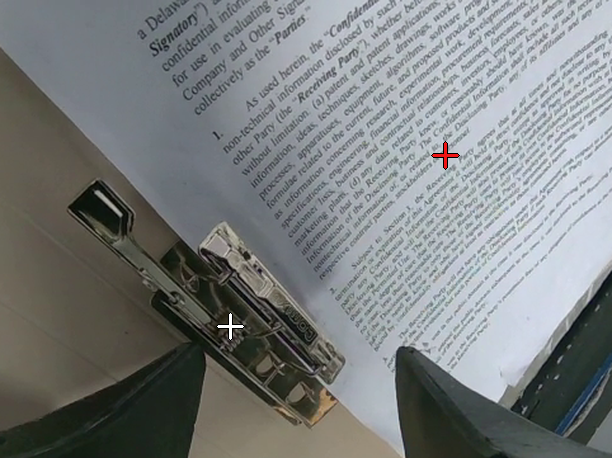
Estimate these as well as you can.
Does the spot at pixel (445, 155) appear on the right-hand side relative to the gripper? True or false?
True
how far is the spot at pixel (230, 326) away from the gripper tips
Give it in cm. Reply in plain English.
The distance separating the spot at pixel (230, 326) from the fingertips is 2.5 cm.
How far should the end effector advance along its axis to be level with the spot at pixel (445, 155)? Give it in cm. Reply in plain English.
Along the tool axis, the spot at pixel (445, 155) sits beyond the tool tip by 8.1 cm.
